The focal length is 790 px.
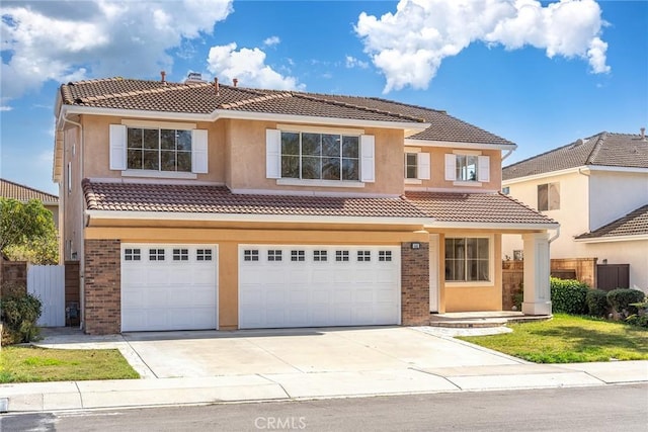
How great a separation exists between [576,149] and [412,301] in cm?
1514

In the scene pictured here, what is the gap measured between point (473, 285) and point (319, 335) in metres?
7.39

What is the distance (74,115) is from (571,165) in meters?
18.5

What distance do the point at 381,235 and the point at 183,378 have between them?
9.03 m

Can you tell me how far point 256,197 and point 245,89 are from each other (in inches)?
214

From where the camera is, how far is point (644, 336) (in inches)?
792

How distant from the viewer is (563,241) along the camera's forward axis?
3056 cm

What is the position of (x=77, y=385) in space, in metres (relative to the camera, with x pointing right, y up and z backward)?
(-3.80, -2.62, -12.19)

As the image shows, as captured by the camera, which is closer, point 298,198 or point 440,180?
point 298,198

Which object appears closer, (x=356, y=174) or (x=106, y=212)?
(x=106, y=212)

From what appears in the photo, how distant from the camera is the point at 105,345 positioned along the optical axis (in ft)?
55.1

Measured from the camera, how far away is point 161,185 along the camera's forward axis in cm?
2052

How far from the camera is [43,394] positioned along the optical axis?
1152 centimetres

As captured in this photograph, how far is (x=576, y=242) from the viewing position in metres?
29.6

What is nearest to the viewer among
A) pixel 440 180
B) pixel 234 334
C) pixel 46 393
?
pixel 46 393

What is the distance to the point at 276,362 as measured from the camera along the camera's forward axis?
15.2m

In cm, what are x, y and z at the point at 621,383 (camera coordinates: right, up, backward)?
(526, -298, -1402)

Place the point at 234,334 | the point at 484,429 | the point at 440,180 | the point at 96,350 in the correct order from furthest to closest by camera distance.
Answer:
the point at 440,180, the point at 234,334, the point at 96,350, the point at 484,429

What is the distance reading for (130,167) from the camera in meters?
20.6

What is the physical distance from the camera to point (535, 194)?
32531 millimetres

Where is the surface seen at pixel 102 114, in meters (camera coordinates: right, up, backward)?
(-5.62, 2.57, -20.11)

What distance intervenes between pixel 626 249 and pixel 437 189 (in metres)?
7.52

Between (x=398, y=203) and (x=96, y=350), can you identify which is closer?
(x=96, y=350)
